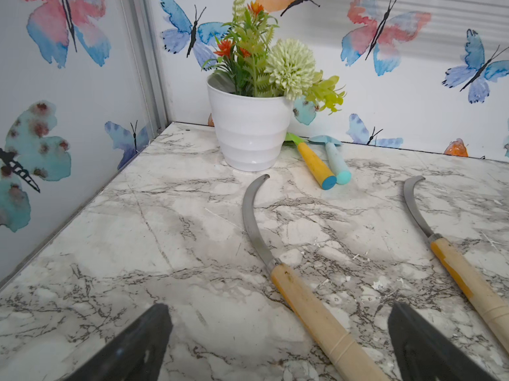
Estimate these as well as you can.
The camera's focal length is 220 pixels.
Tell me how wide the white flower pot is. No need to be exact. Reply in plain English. roughly 11 cm
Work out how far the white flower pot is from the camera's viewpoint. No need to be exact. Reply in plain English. That's 29 cm.
